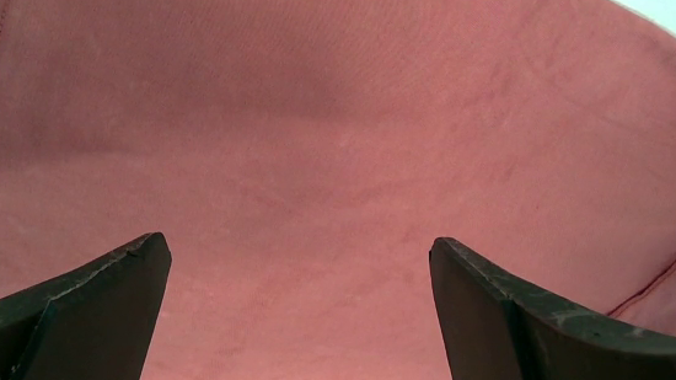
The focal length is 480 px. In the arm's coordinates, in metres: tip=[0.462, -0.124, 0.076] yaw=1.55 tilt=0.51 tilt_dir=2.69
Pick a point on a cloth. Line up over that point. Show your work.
Cloth: pixel (311, 84)
Spot straight below the gripper: (271, 179)
Offset right in the picture ~ 0.017 m
Offset up in the picture ~ 0.038 m
Picture right, in the arm's axes = (cos(yaw), sin(yaw)) = (cos(1.55), sin(1.55)) = (0.021, 1.000)
Picture up, in the arm's axes = (-sin(yaw), cos(yaw)) = (-1.000, 0.021)
Move = offset right * picture right + offset up * picture up = 0.017 * (0.021, 1.000) + 0.038 * (-1.000, 0.021) = (-0.038, 0.018) m
Goal = tip + move = (0.462, -0.124) + (-0.038, 0.018) = (0.424, -0.106) m
Distance to move = sqrt((-0.038)**2 + 0.018**2) = 0.042 m
Lined up before the move (within 0.02 m)? 0.042 >= 0.02, so no
